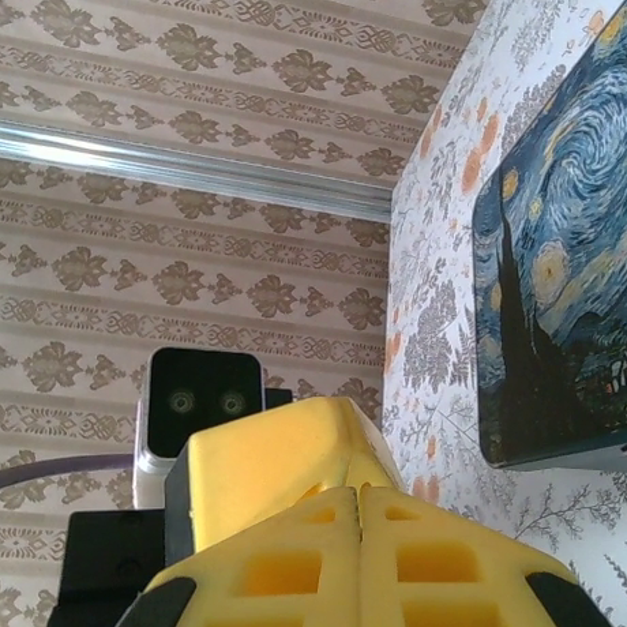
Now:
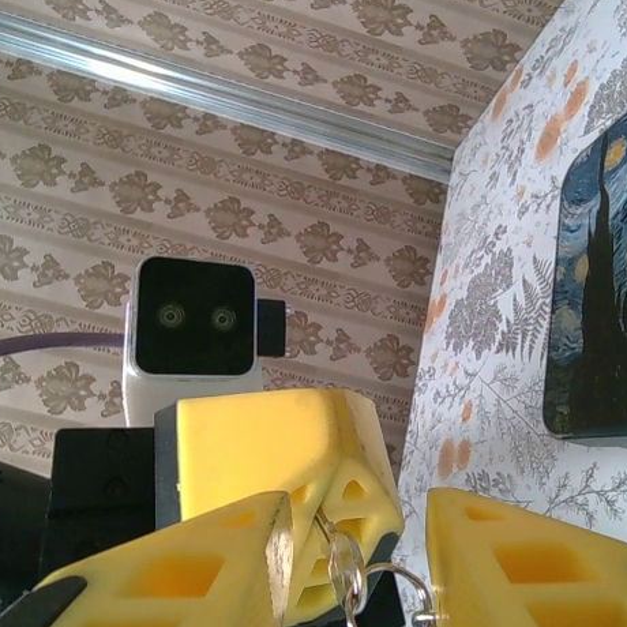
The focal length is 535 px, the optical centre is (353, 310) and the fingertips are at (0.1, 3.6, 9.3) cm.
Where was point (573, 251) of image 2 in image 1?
[487, 280]
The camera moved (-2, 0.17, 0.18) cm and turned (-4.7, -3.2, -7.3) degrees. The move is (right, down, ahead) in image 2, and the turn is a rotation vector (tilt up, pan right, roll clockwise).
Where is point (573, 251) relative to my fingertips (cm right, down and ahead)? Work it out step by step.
In image 1: (487, 280)
Lens distortion: small
Without the rotation = (487, 280) rotated by (4.7, 3.2, 7.3) degrees = (526, 255)
Disparity in x = 526 − 573 = -47 px
Pixels from centre = 526 − 353 = 173 px
Depth = (focal length × move right − pixels from centre × move ahead) ÷ disparity = (535 × (-2) − 173 × 0.18) ÷ (-47) = (-1070 − 31.14) ÷ (-47) = -1101.14 ÷ (-47) = 23.4 cm
Right of the camera = (x − centre x) × depth ÷ focal length = (573 − 353) × 23.4 ÷ 535 = 9.6 cm
Down from the camera = (y − centre y) × depth ÷ focal length = (251 − 310) × 23.4 ÷ 535 = -2.6 cm
From the fingertips = (right, down, depth) − fingertips = (9.6, -2.6, 23.4) − (0.1, 3.6, 9.3) = (9.5, -6.2, 14.1) cm
Between the fingers? no
